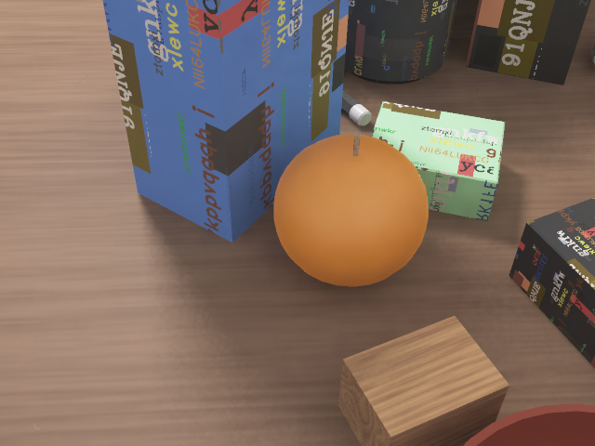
Question: Does the block seen at <421, 388> appear deeper in the image than the box seen at <447, 155>?
Answer: no

Question: Estimate how far from the lens the surface at <126, 2> is. Give it in cm. Round it.
Answer: Depth: 30 cm.

Question: Let me know the depth of the surface at <66, 282>. Give it in cm. Round it.
Answer: It's roughly 34 cm from the lens.

